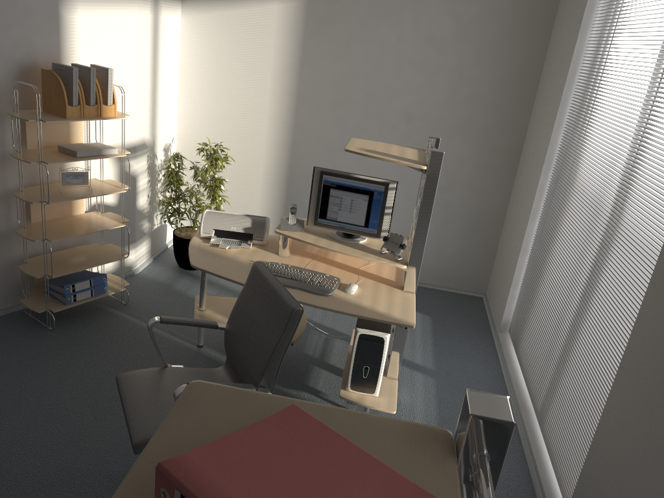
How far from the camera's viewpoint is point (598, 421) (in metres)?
2.60

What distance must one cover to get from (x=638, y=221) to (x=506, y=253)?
2203 millimetres

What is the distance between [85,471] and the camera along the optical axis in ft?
8.92

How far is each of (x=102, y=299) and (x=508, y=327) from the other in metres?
3.11

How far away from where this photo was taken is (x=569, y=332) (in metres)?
3.15

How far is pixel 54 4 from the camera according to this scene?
358cm

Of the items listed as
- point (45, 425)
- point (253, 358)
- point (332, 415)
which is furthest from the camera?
point (45, 425)

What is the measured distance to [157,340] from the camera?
3869 mm

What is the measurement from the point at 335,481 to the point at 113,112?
349 centimetres

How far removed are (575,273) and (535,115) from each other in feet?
5.99

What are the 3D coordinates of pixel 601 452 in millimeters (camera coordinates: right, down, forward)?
(1106, 837, 2361)

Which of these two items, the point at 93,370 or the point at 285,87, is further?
the point at 285,87

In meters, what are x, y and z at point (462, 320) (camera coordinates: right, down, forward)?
(1.08, 0.59, 4.77)

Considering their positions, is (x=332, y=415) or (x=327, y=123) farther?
(x=327, y=123)

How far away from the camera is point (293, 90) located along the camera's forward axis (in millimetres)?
4897

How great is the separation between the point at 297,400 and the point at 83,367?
2885 millimetres

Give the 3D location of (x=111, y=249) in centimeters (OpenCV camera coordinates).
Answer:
(-162, 0, 422)

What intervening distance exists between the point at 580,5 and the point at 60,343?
406 cm

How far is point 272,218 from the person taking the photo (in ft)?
17.4

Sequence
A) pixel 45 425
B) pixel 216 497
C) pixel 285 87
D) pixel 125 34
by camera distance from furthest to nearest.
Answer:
pixel 285 87, pixel 125 34, pixel 45 425, pixel 216 497

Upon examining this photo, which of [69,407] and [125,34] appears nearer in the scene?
[69,407]

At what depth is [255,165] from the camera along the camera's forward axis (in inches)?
203

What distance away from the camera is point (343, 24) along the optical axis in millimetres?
4668
